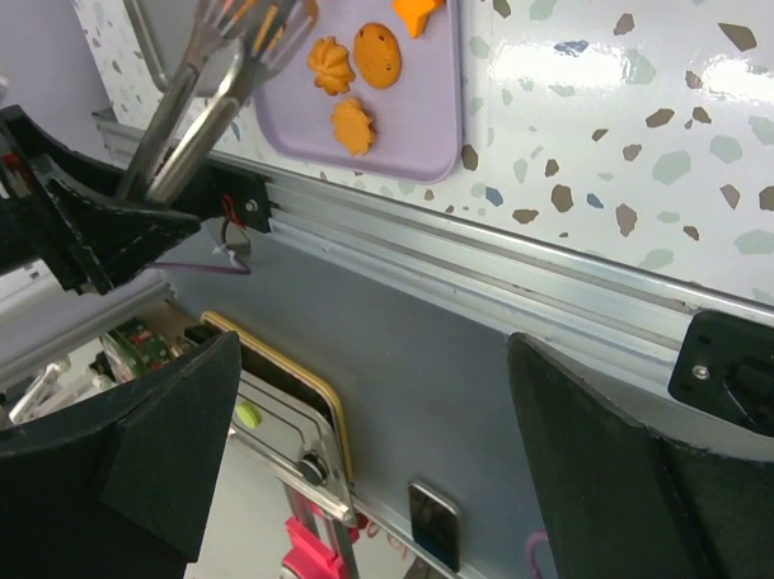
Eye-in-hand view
Operator: So if the arm pushes the gripper 14 inches forward, do the fingertips end up past the round chip cookie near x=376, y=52 or not?
A. Yes
B. No
Robot: A
Operator: Seen in this image, does the gripper lie right or left of the tray near x=416, y=114?
A. right
B. left
Robot: B
Operator: Quick check: if the gripper pushes 5 inches straight ahead, do the fingertips stop short of the tray near x=416, y=114?
A. No
B. Yes
Robot: B
